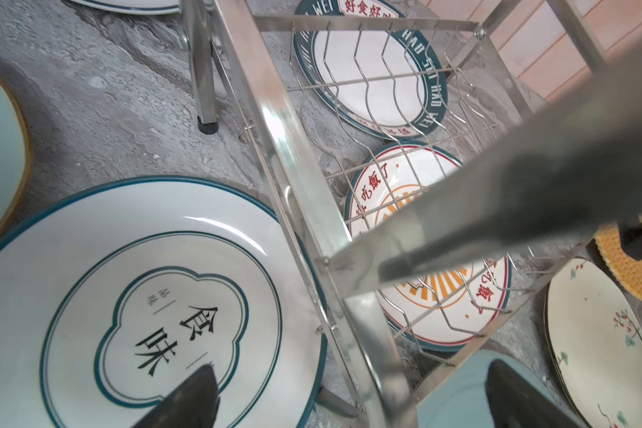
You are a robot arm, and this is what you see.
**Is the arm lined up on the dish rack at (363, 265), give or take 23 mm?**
no

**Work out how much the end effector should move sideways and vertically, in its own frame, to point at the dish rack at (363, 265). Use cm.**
It's 0.5 cm right and 3.9 cm up in the gripper's frame.

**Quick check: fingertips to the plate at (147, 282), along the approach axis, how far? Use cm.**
That'd be 8.9 cm.

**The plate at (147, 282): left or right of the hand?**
Left, no doubt.

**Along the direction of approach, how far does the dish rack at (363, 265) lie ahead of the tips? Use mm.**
The dish rack at (363, 265): 7 mm.

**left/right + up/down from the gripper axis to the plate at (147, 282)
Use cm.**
Aligning the claw with the plate at (147, 282) in the gripper's frame takes 13.7 cm left and 3.0 cm down.

